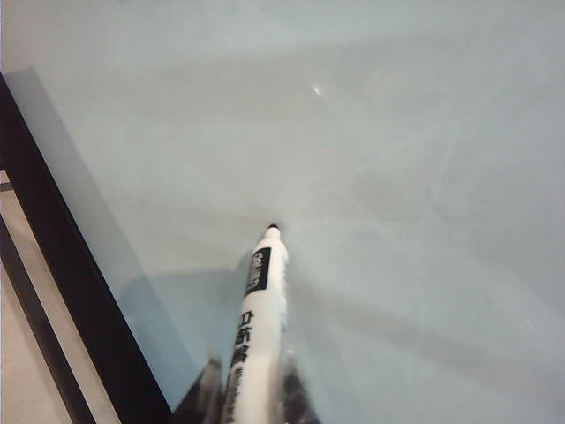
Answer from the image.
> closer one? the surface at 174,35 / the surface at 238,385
The surface at 238,385.
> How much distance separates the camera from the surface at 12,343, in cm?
42.3 centimetres.
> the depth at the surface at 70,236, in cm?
38.0 centimetres.
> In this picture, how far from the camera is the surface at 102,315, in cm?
35.5 centimetres.
